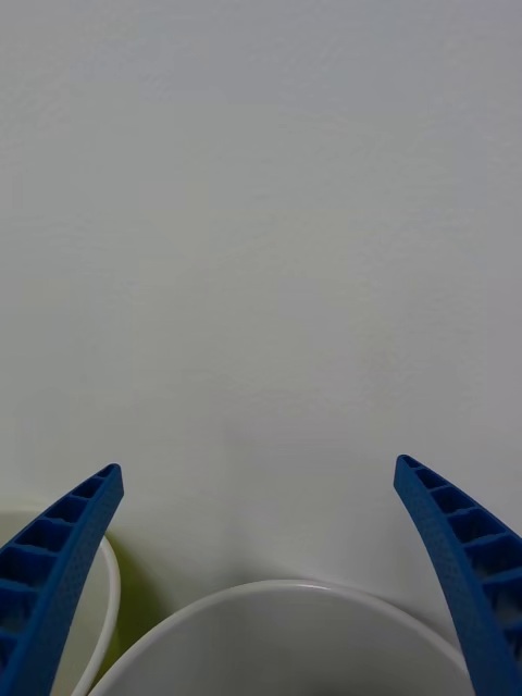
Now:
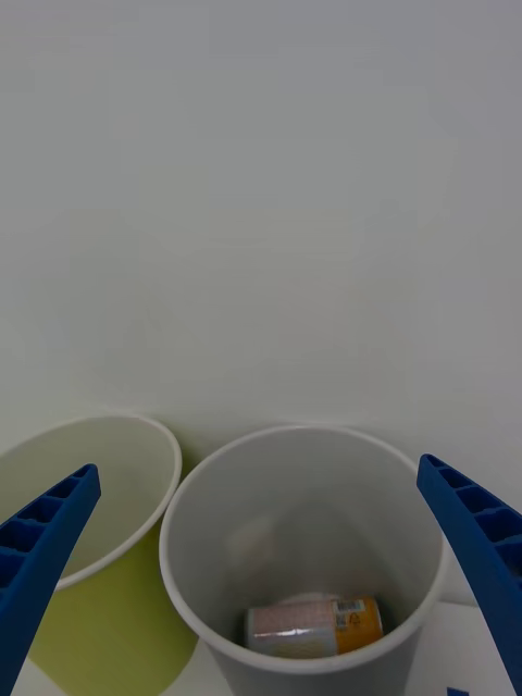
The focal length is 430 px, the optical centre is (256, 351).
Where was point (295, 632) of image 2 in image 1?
out of view
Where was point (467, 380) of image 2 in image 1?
out of view
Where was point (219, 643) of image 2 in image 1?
out of view
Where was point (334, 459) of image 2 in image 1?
[368, 657]
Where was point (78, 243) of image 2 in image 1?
[17, 269]
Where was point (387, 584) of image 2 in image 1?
out of view
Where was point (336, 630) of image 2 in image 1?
out of view
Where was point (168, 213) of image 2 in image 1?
[142, 237]
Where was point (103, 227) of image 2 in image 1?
[51, 250]
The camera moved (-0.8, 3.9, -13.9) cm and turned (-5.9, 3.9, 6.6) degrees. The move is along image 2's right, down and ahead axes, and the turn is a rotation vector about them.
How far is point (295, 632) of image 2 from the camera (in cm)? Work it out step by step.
Match in image 1: out of view, so can't triangulate
Estimated depth ≈ 37.8 cm
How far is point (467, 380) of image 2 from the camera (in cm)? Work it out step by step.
Match in image 1: out of view, so can't triangulate
Estimated depth ≈ 34.6 cm
